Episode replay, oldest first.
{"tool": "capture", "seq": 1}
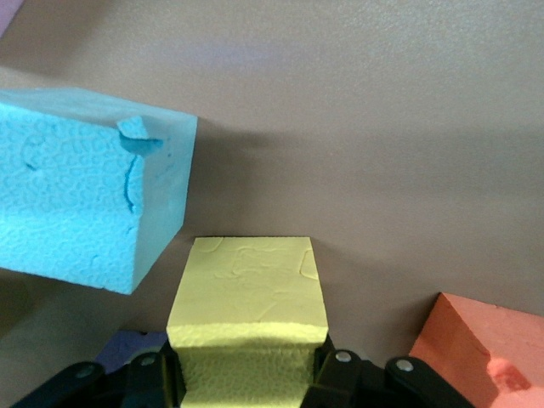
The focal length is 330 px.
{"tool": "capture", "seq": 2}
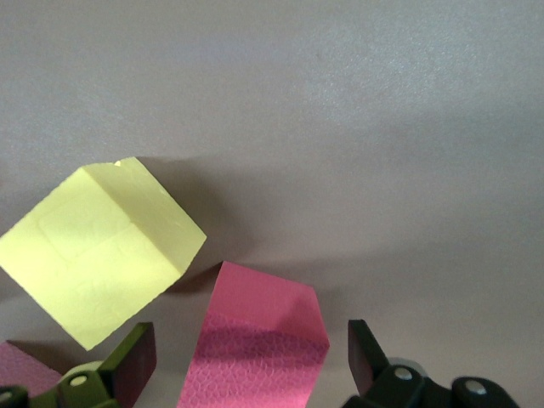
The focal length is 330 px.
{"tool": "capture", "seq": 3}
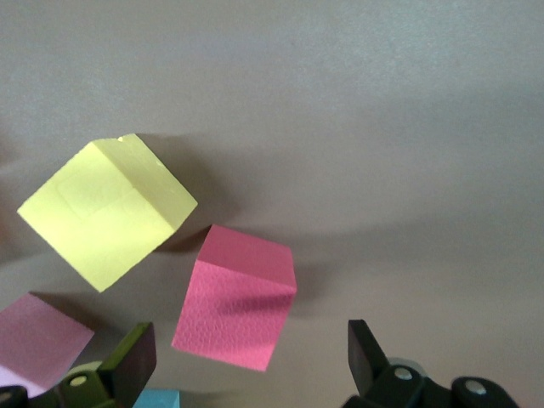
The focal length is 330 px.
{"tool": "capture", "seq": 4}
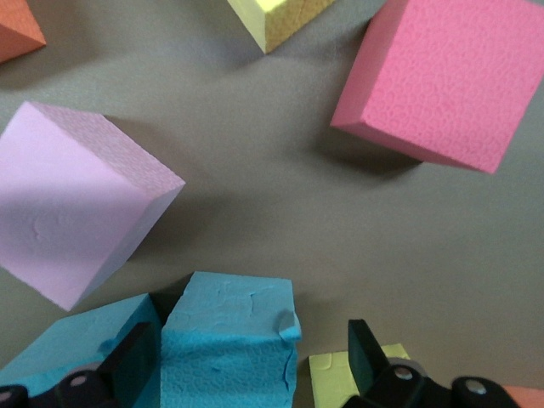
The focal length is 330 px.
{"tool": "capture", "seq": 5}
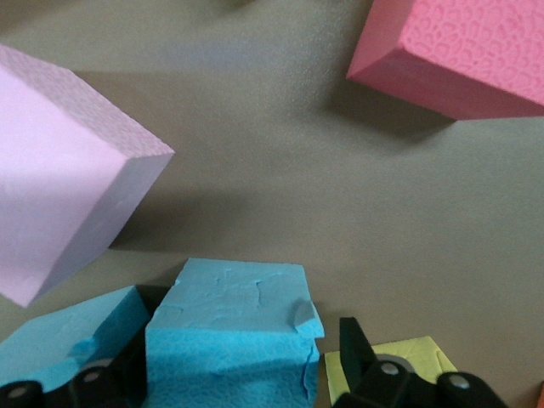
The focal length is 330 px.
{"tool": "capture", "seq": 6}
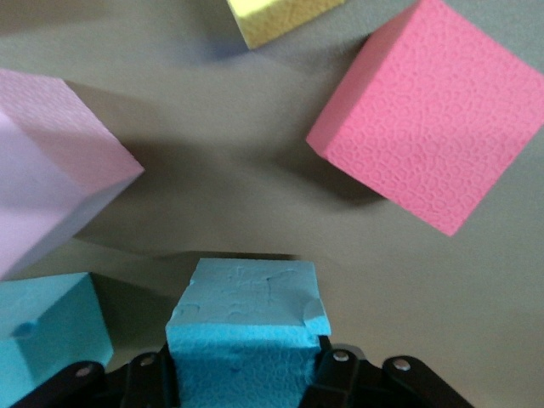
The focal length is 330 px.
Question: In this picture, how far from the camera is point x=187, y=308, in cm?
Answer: Around 12.4 centimeters.

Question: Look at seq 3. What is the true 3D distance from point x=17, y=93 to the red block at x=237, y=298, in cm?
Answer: My estimate is 19.5 centimeters.

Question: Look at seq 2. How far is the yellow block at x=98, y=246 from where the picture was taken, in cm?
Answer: It's about 13.9 centimeters away.

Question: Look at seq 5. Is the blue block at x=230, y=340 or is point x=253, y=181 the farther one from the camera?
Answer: The farther one is point x=253, y=181.

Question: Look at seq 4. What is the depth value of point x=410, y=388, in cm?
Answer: The depth is 9.7 centimeters.

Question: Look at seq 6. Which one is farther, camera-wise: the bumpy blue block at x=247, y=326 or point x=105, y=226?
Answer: Point x=105, y=226 is deeper.

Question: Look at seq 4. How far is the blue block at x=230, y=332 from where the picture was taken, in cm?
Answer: The depth is 14.1 centimeters.

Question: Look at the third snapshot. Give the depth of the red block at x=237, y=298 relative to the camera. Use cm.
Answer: Maybe 18.7 centimeters.

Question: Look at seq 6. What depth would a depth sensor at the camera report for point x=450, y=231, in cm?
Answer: Estimated at 12.2 centimeters.

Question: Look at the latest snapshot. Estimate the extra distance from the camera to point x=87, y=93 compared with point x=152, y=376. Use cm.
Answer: The gap is 6.1 centimeters.

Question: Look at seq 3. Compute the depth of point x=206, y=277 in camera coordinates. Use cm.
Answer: Somewhere near 18.3 centimeters.

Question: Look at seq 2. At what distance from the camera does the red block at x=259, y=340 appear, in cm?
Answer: Around 15.0 centimeters.

